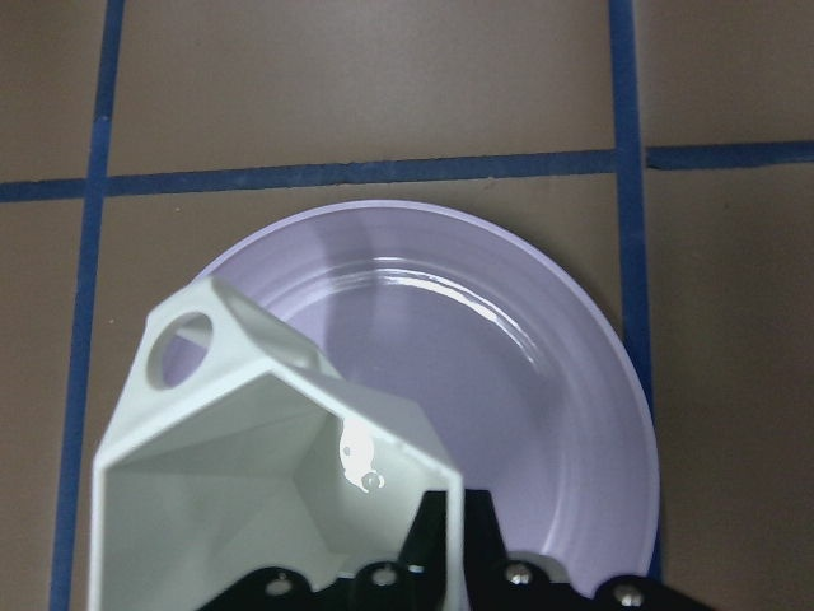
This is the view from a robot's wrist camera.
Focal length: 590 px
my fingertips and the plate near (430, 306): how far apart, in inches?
3.7 in
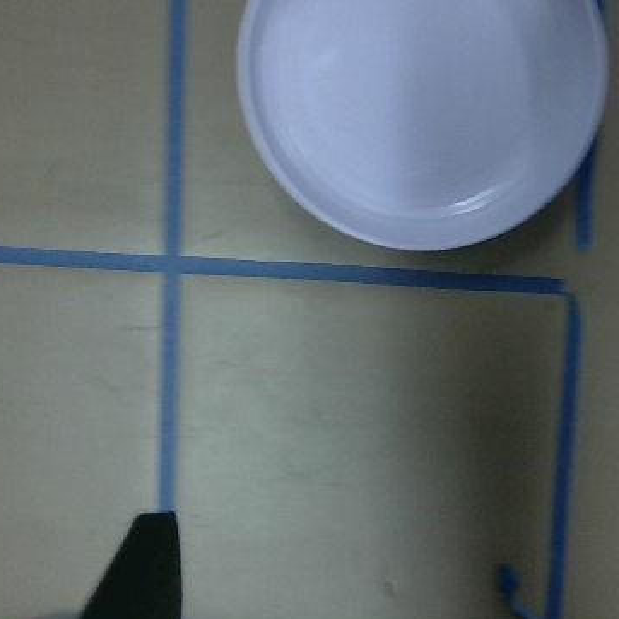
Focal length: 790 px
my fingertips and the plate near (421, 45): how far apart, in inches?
13.3 in
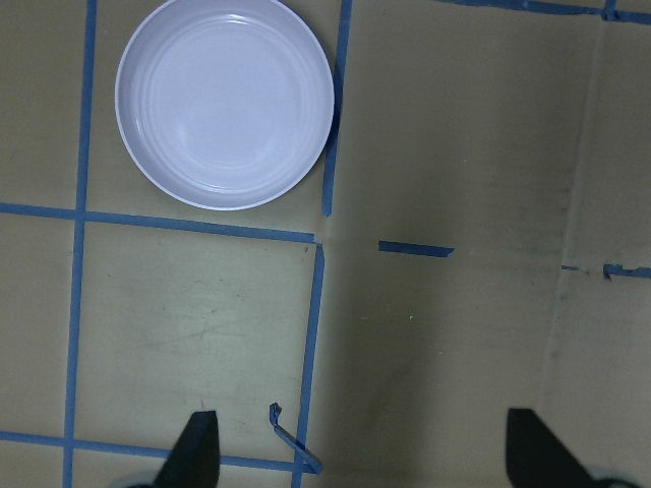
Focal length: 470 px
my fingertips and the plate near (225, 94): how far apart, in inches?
14.4 in
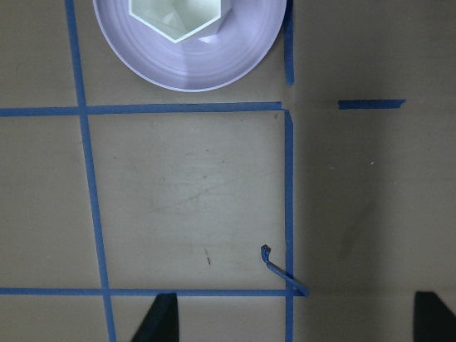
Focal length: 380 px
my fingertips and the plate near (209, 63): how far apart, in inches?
12.5 in
